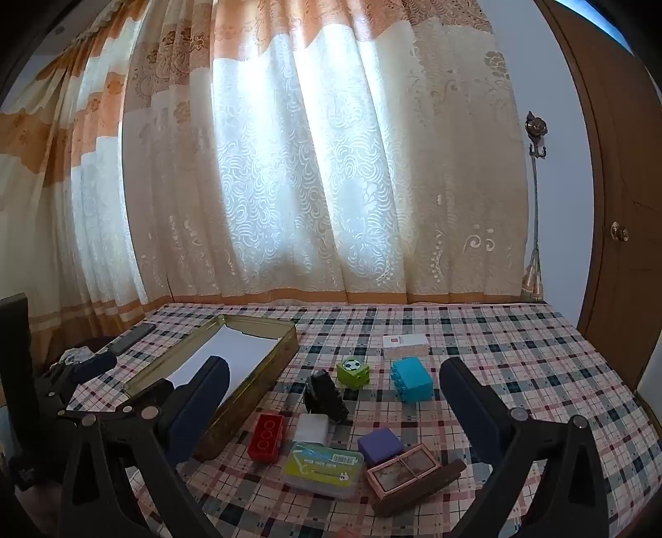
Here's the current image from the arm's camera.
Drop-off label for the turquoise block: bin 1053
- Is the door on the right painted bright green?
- No, the door is brown.
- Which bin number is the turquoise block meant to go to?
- Bin 1053
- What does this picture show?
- A table with a checked cloth holds an open box and several small colourful objects, with two dark gripper arms in front and a curtained window behind.
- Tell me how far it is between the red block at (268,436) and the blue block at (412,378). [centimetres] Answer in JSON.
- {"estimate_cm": 20.2}
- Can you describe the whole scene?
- Small blocks and boxes in various colours sit on a table covered with a checked cloth, next to an open box with a white interior. Black robot arms reach in from the left and right at the front. Behind the table, light comes through cream and orange patterned curtains, and there is a brown door on the right.
